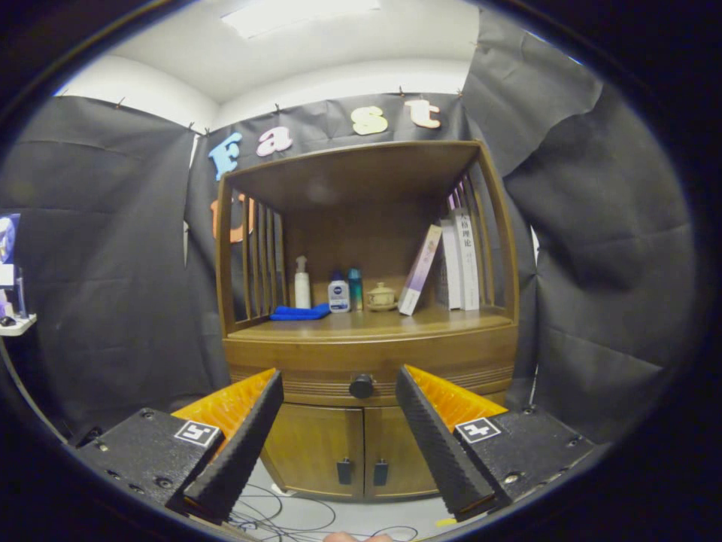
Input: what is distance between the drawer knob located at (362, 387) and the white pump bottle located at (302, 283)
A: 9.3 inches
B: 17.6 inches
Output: B
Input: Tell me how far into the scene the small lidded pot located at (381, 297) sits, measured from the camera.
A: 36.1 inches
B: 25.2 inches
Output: B
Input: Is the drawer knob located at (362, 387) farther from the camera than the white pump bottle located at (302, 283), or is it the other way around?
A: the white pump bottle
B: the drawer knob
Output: A
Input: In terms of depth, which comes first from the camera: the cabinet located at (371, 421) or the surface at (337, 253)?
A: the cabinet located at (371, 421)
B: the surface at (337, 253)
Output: A
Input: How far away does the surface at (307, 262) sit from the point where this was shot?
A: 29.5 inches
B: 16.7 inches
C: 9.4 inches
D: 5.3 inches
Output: A
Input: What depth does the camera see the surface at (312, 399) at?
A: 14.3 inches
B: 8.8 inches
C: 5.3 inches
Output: A
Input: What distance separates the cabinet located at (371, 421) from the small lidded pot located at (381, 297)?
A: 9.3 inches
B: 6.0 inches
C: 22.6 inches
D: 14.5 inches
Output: D
